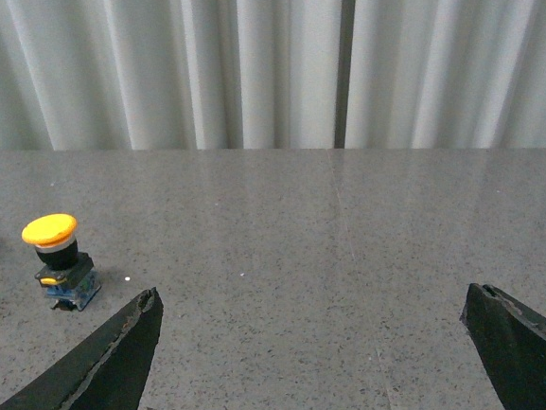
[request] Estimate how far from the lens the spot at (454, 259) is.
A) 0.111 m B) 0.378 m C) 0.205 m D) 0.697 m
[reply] B
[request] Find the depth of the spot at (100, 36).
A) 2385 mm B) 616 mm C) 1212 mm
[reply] B
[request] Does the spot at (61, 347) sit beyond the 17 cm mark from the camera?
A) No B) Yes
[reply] B
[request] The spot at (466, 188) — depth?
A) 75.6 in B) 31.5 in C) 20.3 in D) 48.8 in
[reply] C
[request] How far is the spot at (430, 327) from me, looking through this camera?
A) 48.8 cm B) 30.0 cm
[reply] B
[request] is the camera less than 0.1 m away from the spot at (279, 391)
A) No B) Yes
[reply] A
